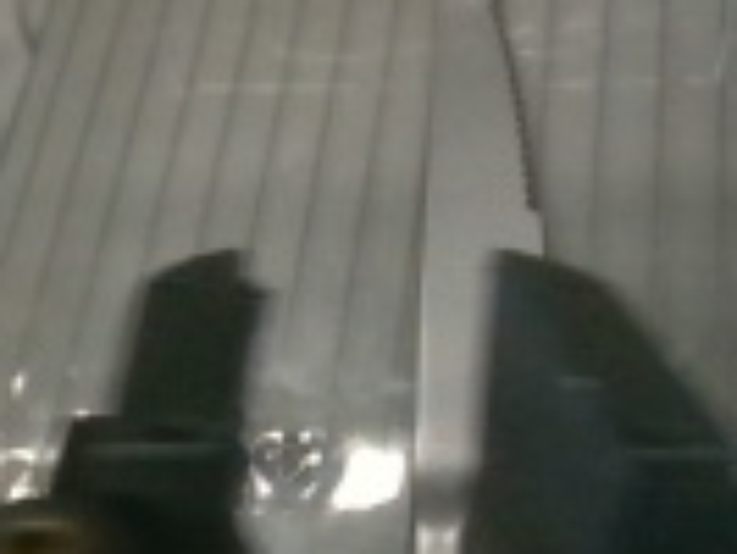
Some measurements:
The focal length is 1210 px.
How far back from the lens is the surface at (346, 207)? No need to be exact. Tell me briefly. The surface at (346, 207) sits 9 inches from the camera.
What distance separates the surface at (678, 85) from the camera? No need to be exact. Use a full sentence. The camera's distance to the surface at (678, 85) comes out to 9 inches.
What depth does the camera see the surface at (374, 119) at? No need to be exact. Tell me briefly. The depth of the surface at (374, 119) is 9 inches.
